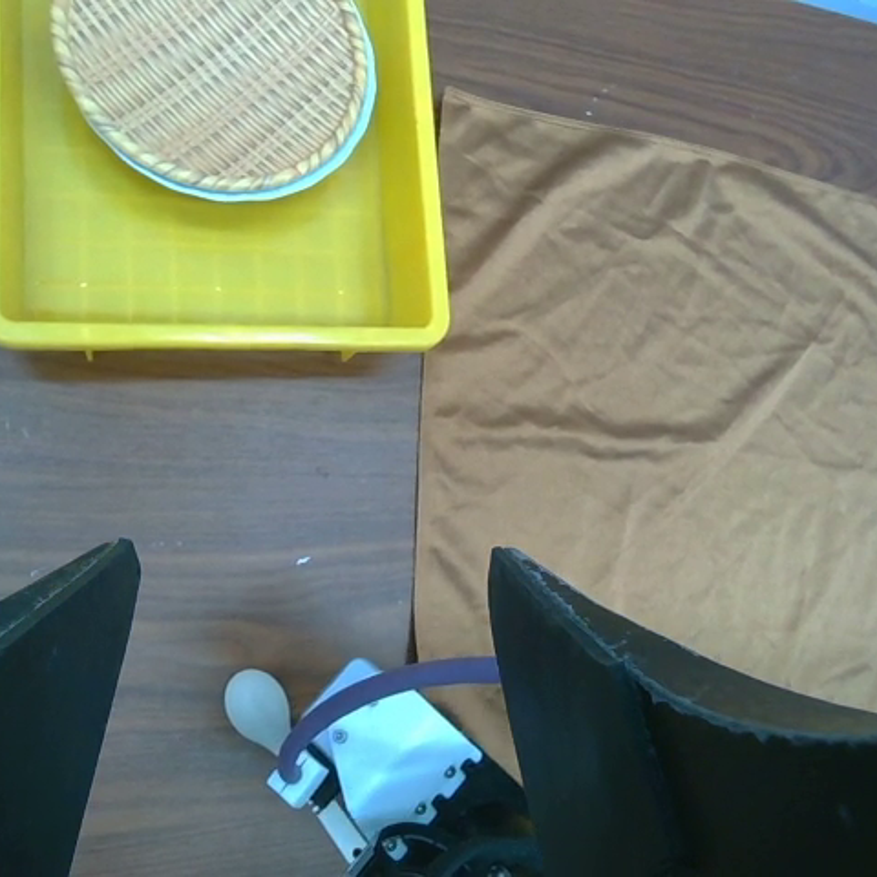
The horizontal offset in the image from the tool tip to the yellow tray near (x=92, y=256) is 140 millimetres to the left.
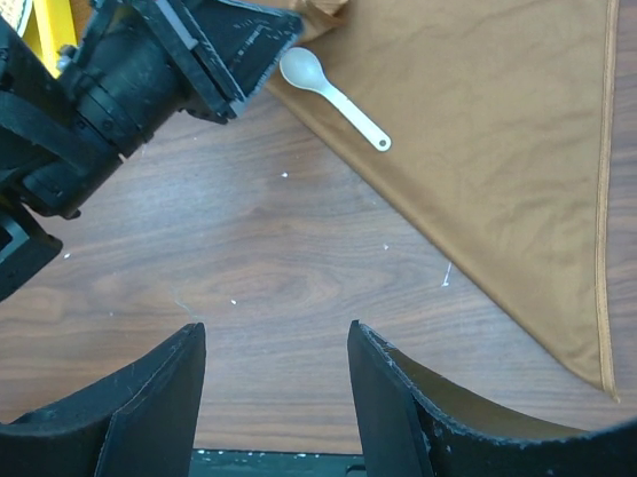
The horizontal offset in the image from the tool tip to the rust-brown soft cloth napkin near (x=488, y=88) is 185 millimetres to the right.
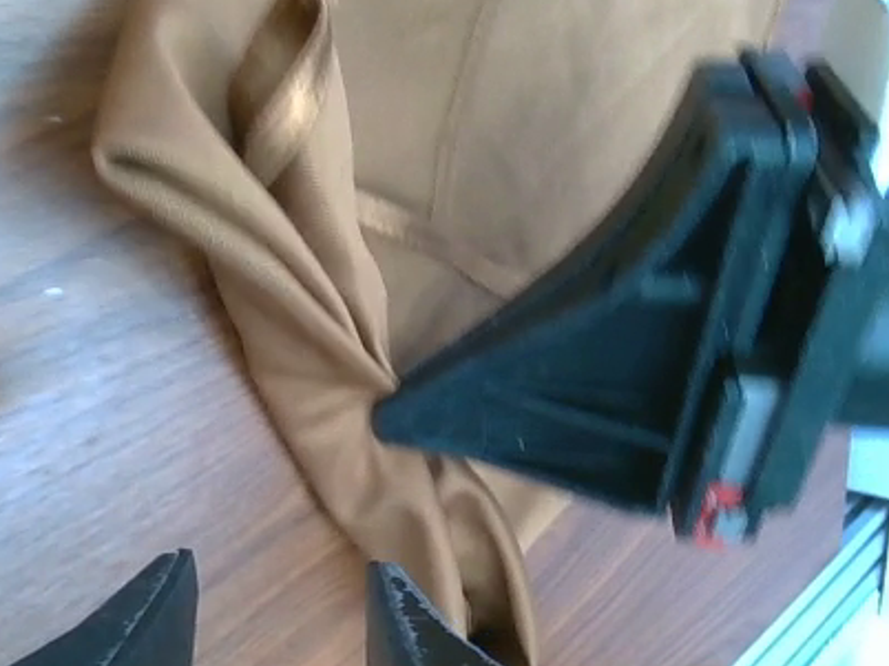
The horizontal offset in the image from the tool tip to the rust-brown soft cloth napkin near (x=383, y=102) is 26 millimetres to the right.
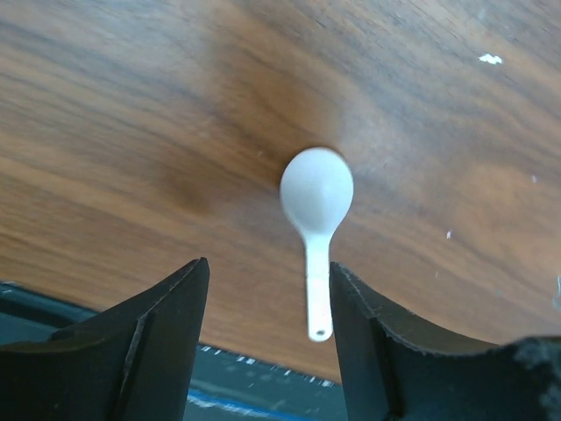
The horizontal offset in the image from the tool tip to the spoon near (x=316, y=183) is 22 millimetres to the right.
